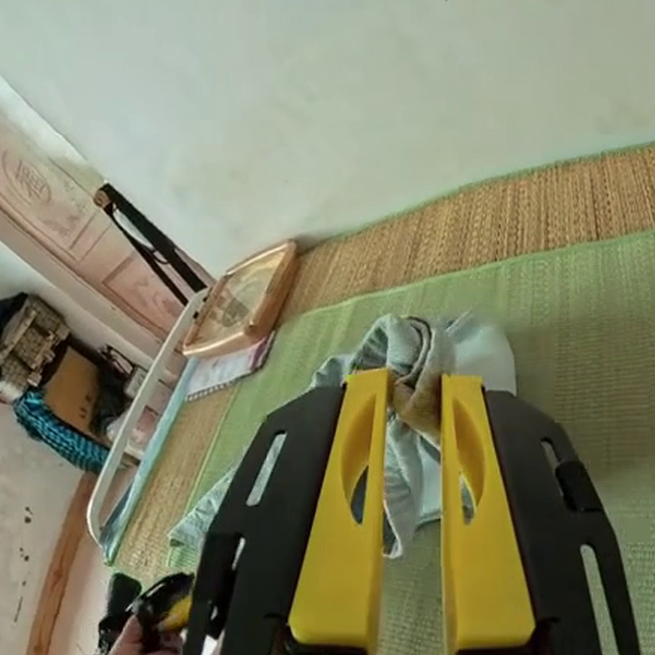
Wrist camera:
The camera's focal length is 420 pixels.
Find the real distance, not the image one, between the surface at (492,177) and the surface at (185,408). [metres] 1.159
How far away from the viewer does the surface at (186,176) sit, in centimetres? 137.3
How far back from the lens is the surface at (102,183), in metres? 1.651
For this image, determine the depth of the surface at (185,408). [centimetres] 135.2
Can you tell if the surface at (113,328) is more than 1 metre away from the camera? Yep.
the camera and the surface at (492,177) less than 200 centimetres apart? Yep.
